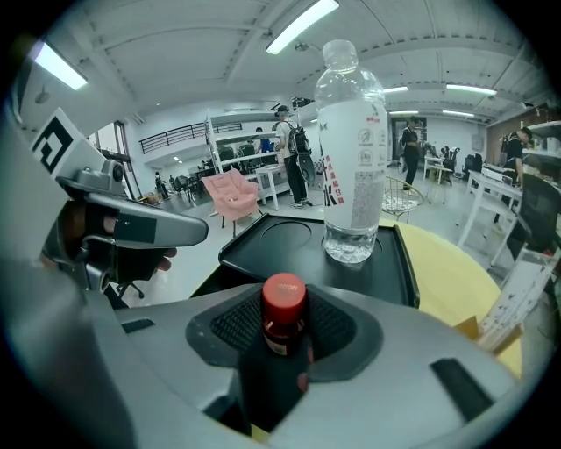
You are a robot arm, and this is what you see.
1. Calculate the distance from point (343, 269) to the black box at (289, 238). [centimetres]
About 9.1 cm.
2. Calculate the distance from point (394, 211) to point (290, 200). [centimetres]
About 211.2 cm.
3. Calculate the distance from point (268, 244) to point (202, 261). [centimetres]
About 184.9 cm.
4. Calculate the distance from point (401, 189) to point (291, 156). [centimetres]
About 266.2 cm.
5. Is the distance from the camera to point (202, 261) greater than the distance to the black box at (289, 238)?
Yes.
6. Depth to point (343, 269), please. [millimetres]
About 140 mm.
